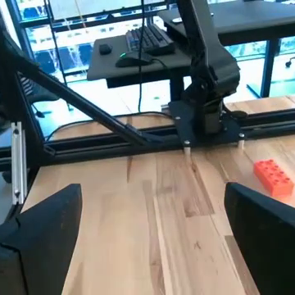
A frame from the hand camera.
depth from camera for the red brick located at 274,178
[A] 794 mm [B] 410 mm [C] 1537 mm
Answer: B
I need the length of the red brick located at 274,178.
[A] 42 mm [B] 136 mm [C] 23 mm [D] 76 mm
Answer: D
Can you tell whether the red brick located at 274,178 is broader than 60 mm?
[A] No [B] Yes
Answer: A
